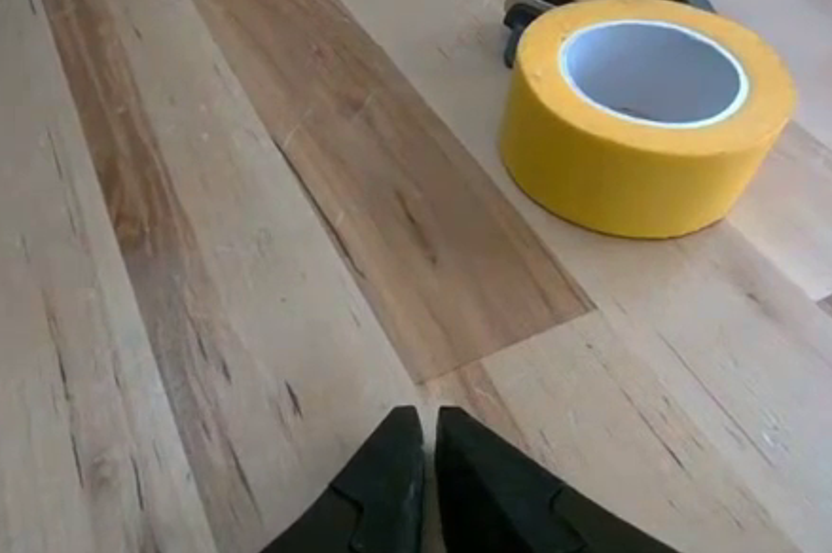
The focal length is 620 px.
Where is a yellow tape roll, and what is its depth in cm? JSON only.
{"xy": [652, 99], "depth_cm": 15.6}
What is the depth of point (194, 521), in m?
0.106
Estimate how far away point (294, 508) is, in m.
0.107
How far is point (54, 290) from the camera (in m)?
0.133
